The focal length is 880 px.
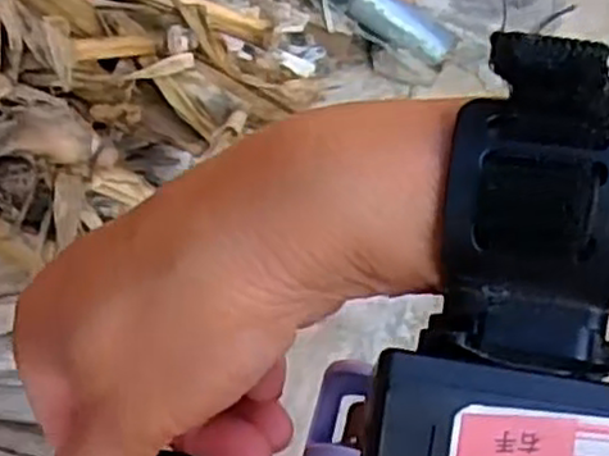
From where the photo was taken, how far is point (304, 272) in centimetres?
18.4

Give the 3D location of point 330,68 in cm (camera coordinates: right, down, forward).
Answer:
(5.3, -31.8, 176.5)

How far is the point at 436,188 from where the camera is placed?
170mm

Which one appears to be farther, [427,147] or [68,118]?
[68,118]

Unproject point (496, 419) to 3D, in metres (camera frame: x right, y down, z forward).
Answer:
(0.039, 0.039, 0.176)

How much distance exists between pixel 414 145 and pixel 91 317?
0.275 feet

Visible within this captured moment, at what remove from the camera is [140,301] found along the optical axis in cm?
19.6

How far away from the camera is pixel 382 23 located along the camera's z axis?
5.618 ft

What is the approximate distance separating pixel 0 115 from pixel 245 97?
6.85 inches

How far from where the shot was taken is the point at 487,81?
5.986 feet

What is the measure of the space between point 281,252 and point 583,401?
0.07 metres

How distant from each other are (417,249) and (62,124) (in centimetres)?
56.8

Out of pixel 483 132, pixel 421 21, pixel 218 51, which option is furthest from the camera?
pixel 421 21

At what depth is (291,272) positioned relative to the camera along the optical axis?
0.605ft

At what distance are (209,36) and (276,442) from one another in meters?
0.48

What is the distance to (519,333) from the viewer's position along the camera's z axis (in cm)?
17.9

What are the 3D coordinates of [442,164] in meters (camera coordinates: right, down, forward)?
(0.027, -0.012, 0.170)

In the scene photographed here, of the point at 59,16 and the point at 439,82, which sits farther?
the point at 439,82

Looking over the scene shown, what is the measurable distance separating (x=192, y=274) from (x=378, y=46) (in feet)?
5.38

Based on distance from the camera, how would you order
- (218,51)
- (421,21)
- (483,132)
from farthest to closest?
(421,21) > (218,51) > (483,132)

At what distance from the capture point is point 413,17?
1.71m

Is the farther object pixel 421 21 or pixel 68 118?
pixel 421 21

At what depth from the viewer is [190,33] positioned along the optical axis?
67.0cm
